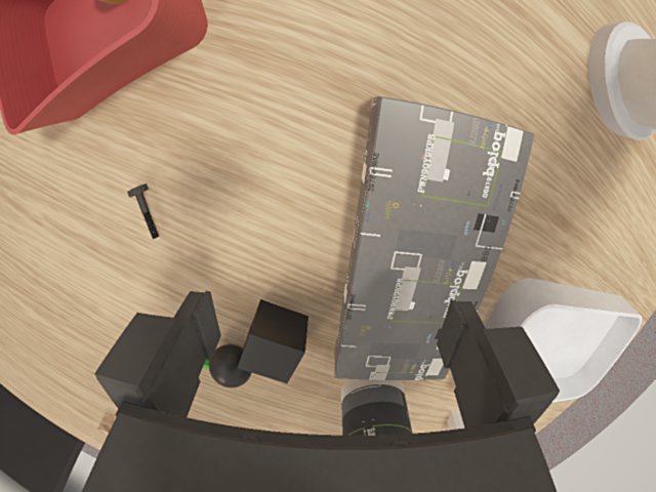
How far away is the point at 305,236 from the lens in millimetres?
192

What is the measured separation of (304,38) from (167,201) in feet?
0.43

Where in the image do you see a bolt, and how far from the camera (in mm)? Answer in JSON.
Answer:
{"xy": [145, 208], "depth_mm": 173}

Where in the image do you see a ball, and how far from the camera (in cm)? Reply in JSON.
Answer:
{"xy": [228, 367], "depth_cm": 20.7}

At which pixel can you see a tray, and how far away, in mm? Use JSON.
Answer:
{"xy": [569, 332], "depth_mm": 234}

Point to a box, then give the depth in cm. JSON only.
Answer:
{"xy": [423, 233], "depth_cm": 15.9}

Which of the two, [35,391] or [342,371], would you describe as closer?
[342,371]

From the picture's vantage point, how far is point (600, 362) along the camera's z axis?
0.24m

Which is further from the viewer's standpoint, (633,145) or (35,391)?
(35,391)

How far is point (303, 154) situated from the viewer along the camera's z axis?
169 mm

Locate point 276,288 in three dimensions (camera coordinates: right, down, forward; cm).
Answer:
(-3.6, 3.0, 21.0)

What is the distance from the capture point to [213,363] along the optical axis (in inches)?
8.25

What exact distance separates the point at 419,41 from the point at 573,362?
0.36 meters

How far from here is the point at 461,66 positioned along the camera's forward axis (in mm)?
143

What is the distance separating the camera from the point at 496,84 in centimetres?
14.6

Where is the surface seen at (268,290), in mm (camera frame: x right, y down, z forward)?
(-42, 31, 211)

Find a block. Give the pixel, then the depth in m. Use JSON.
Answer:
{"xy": [275, 342], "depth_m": 0.184}

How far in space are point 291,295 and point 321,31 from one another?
0.555 feet

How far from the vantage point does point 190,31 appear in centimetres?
11.9

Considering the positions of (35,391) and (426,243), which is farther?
(35,391)

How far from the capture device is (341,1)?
0.13 m

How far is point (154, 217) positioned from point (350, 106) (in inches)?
5.73

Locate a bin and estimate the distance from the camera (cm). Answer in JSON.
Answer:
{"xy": [79, 45], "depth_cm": 12.5}
